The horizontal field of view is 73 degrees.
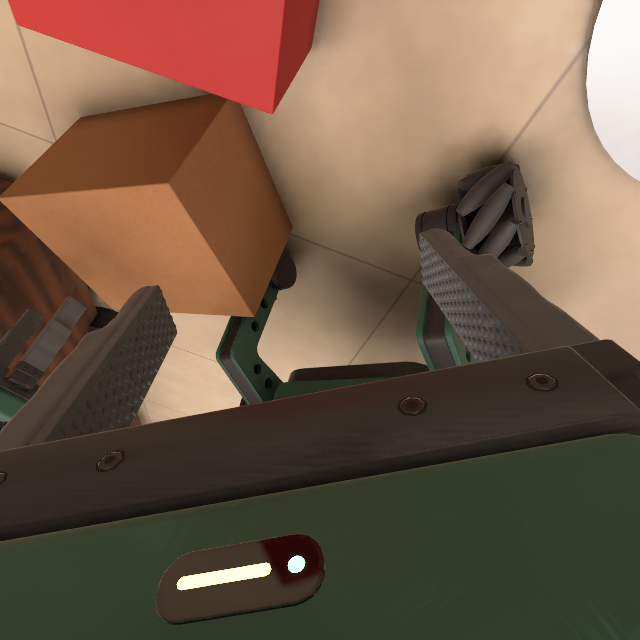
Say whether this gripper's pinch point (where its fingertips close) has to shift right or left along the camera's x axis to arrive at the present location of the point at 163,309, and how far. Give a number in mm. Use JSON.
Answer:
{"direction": "left", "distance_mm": 54}

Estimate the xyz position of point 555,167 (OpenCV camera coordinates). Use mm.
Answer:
(270, -175, 491)

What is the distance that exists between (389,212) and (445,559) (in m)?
0.596

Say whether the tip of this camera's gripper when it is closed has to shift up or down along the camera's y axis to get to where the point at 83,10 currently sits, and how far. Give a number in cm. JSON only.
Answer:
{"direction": "up", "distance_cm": 24.0}

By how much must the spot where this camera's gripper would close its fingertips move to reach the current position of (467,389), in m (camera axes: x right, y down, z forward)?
(0.035, 0.027, -0.115)

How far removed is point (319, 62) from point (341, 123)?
0.072 metres

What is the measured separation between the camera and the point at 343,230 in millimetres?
660

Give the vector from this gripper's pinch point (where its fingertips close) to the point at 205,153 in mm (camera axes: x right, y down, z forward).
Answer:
(-114, -168, 287)

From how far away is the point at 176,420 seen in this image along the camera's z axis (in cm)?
7.7

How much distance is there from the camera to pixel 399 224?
2.037ft

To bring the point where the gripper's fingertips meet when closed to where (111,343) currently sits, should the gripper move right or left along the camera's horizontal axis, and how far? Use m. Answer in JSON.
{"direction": "left", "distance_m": 0.056}

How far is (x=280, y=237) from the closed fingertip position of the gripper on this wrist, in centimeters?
47.4

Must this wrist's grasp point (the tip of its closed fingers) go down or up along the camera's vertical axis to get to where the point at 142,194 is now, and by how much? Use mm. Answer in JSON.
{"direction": "up", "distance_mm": 114}

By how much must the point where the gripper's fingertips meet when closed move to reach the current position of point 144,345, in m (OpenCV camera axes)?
(-0.053, 0.025, -0.027)

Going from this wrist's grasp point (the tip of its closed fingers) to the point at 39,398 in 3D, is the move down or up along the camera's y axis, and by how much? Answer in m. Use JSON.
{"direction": "down", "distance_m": 0.036}

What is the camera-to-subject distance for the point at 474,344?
0.424ft

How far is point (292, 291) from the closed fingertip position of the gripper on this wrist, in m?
0.644

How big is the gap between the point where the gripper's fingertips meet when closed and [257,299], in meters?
0.413

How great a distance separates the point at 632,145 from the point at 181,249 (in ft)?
1.620

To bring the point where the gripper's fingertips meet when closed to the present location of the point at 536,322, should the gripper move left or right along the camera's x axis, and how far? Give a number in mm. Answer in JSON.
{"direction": "right", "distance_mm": 62}
